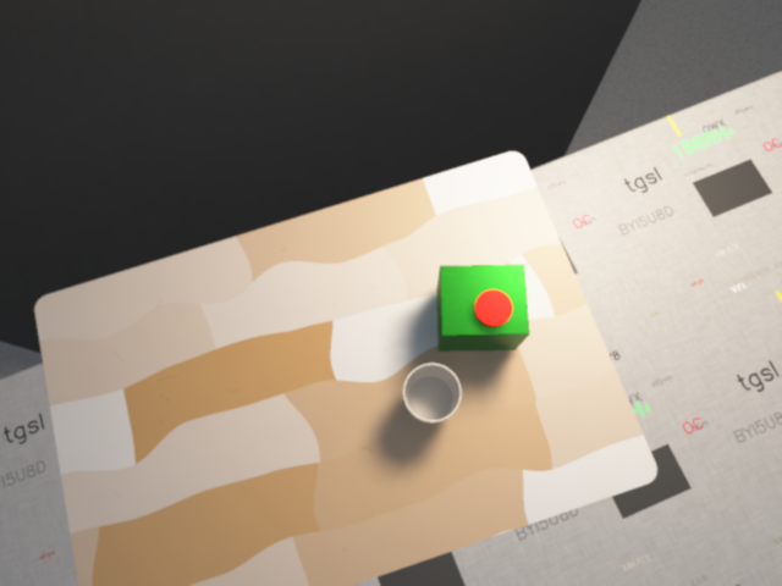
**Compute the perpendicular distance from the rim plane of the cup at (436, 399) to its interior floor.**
4.7 centimeters

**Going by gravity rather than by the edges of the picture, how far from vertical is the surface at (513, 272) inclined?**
90°

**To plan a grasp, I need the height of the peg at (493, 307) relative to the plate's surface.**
0.6 centimeters

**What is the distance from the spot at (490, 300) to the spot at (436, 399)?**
10.8 centimeters

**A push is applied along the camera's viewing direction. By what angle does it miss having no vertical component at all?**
74°

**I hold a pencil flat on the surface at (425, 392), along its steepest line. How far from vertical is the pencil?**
90°

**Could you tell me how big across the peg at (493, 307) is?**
3.0 centimeters

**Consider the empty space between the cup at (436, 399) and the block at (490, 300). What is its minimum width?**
2.0 centimeters

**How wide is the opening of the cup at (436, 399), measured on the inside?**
4.5 centimeters

